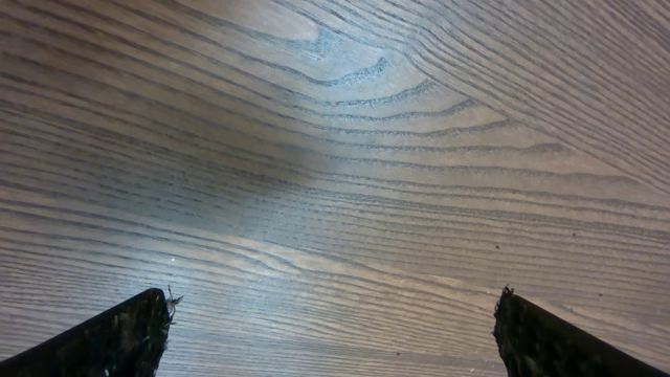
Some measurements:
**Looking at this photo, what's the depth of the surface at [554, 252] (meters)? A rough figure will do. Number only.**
0.27

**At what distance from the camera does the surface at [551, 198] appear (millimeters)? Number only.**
250

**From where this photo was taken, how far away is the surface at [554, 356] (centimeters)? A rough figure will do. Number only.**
7

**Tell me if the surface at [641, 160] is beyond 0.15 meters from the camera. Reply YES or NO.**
YES

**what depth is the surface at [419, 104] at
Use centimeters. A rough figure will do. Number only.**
20

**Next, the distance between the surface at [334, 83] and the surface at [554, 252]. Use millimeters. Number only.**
229

